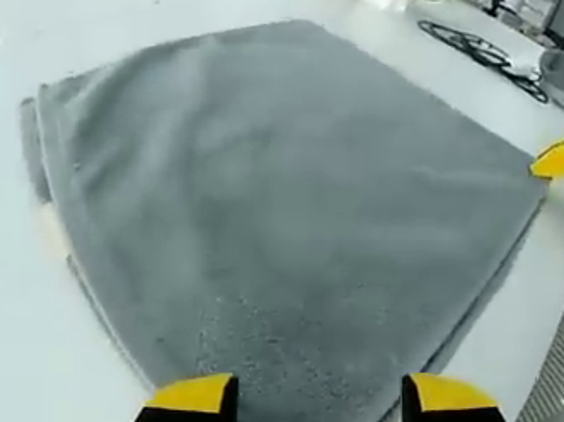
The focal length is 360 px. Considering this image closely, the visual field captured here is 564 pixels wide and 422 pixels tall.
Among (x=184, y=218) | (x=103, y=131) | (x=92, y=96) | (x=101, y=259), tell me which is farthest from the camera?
(x=92, y=96)

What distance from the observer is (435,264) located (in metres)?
0.19

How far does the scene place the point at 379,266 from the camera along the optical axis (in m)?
0.19

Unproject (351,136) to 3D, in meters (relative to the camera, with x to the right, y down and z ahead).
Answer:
(0.052, -0.057, 0.268)

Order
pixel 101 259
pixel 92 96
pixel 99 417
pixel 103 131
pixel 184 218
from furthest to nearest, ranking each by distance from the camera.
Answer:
pixel 92 96 > pixel 103 131 > pixel 184 218 > pixel 101 259 > pixel 99 417

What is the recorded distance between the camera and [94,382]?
12.2 cm

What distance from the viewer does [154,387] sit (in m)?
0.12

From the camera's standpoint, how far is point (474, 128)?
33.3 centimetres

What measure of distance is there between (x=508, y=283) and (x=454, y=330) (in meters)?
0.07

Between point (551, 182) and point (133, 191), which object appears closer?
point (133, 191)

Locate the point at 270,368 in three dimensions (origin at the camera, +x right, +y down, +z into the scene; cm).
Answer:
(-0.6, 6.5, 14.0)

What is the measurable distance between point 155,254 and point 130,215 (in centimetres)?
3.0

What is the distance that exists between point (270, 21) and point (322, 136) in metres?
0.29

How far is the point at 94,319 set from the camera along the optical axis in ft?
0.46

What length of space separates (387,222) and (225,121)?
5.25 inches

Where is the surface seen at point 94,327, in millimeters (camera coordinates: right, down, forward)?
(-84, 50, 138)

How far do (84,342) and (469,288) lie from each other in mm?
202

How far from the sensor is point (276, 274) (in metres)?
0.17

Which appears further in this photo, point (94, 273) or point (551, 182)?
point (551, 182)

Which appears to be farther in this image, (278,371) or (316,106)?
(316,106)

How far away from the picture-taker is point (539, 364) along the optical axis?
6.16 inches

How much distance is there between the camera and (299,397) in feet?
0.43

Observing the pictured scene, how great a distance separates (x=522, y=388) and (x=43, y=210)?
0.926 feet
